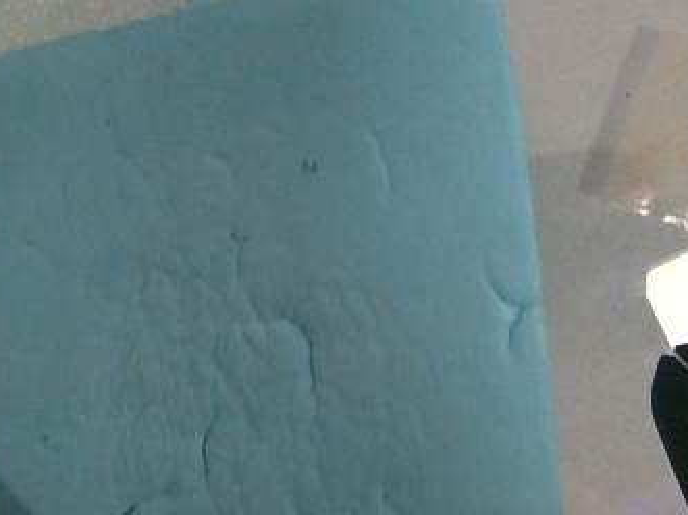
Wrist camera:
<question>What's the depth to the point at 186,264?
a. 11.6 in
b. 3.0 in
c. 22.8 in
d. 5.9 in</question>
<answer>b</answer>
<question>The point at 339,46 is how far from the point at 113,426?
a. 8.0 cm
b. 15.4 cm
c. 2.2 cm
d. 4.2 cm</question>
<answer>d</answer>
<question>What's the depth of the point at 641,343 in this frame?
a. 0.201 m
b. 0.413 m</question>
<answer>a</answer>
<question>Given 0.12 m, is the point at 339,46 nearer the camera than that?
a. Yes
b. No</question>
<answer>a</answer>
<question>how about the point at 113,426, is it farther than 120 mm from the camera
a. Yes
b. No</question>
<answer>b</answer>
